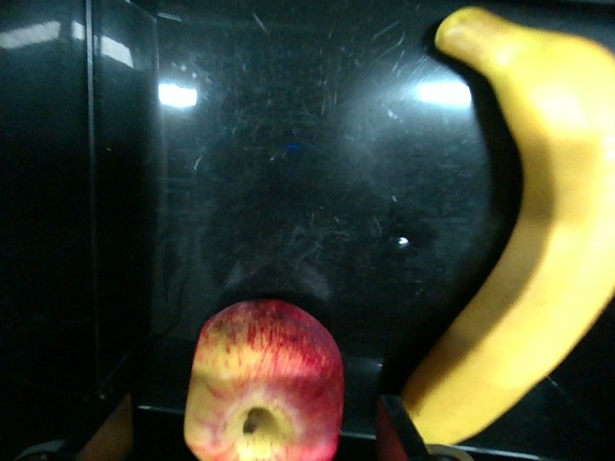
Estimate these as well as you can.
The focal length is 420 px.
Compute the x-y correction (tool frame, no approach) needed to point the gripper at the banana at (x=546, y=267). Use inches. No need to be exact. right 4; up 2
